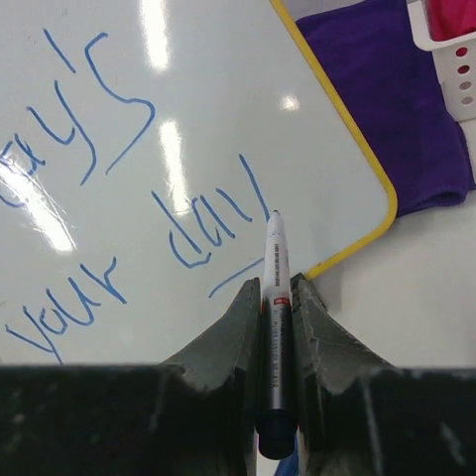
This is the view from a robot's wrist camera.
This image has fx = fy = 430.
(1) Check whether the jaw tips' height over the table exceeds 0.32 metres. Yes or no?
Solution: No
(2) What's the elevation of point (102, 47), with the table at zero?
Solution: It's 0.185 metres up.
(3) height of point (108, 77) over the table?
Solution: It's 0.172 metres up.
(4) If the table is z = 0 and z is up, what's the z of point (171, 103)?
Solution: It's 0.146 metres up.
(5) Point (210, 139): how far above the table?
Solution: Its height is 0.120 metres.
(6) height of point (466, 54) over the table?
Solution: Its height is 0.066 metres.
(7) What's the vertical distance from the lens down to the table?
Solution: The camera is at 0.274 metres.
